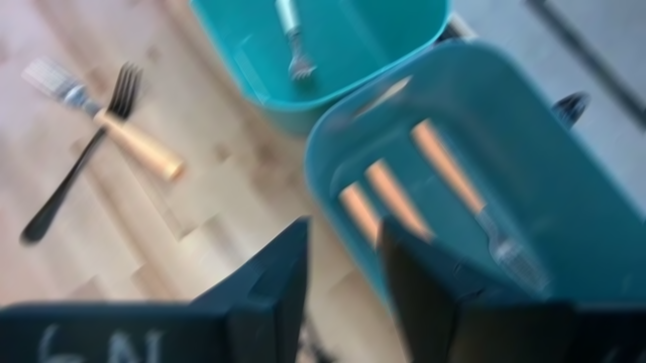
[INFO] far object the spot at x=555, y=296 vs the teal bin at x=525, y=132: spot at x=555, y=296
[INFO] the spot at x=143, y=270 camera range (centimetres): 32.4
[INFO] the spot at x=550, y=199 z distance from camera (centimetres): 28.9
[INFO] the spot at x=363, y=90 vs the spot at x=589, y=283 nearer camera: spot at x=363, y=90
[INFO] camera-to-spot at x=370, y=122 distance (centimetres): 31.6
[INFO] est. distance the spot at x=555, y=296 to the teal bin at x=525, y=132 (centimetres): 16.9
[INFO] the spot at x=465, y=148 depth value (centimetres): 34.5
